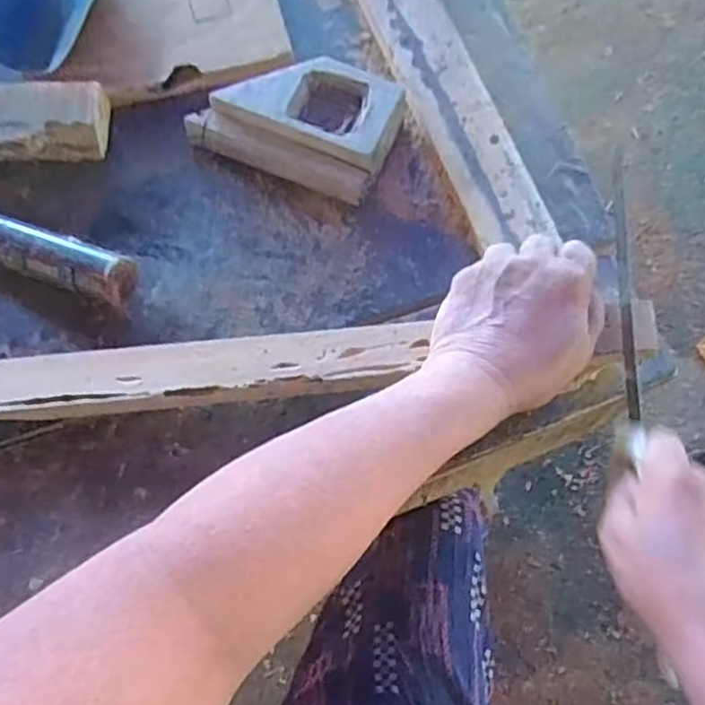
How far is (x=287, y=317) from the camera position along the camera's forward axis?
45.6 cm

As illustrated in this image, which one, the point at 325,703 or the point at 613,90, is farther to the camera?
the point at 613,90

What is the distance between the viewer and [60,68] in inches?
19.99

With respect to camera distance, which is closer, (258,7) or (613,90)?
(258,7)

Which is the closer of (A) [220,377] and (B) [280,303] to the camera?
(A) [220,377]

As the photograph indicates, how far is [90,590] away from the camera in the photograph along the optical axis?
0.203 meters

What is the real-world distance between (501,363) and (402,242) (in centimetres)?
14.5

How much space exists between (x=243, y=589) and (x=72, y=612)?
0.057 metres

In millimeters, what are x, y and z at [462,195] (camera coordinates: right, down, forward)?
(74, -98, 473)

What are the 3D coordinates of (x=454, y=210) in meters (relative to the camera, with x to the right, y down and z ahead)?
(0.070, -0.091, 0.483)

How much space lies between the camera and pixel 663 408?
1.171 metres

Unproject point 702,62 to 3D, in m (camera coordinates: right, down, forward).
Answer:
(0.718, -0.571, 1.489)

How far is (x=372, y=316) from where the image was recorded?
45.8 cm

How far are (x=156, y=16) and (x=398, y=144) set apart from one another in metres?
0.190

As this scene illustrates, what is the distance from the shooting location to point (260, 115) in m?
0.470

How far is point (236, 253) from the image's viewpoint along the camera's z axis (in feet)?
1.550

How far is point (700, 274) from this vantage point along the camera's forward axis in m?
1.262

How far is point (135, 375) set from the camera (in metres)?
0.409

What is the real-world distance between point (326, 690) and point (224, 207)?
0.340 m

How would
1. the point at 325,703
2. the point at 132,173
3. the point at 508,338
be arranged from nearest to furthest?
the point at 508,338
the point at 325,703
the point at 132,173

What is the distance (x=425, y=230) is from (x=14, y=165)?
273 millimetres

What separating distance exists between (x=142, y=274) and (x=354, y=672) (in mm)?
305

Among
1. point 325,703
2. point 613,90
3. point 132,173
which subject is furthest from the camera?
point 613,90
